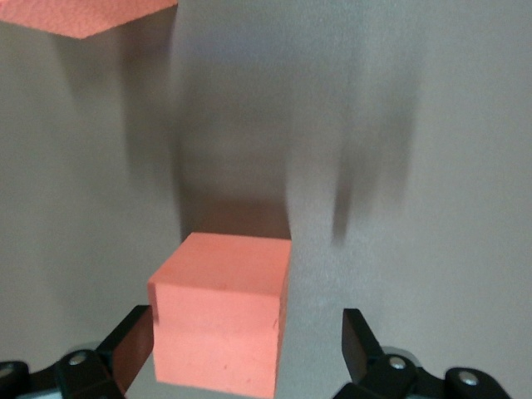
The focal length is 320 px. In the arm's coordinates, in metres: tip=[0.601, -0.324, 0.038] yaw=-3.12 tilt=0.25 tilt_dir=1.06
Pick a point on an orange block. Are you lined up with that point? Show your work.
Orange block: at (220, 320)
Going straight down, the gripper lands at: (248, 324)
Gap right in the image ~ -0.009 m
Gap up in the image ~ 0.015 m
Image right, in the arm's axes = (cos(yaw), sin(yaw)) = (cos(-3.12), sin(-3.12)) = (-1.000, -0.022)
Image up, in the arm's axes = (-sin(yaw), cos(yaw)) = (0.022, -1.000)
Move = gap right * image right + gap up * image up = -0.009 * (-1.000, -0.022) + 0.015 * (0.022, -1.000) = (0.009, -0.015) m
Goal = tip + move = (0.601, -0.324) + (0.009, -0.015) = (0.610, -0.339) m
Length of the move = sqrt(0.009**2 + (-0.015)**2) = 0.017 m
Lined up (within 0.02 m)? 0.017 < 0.02, so yes
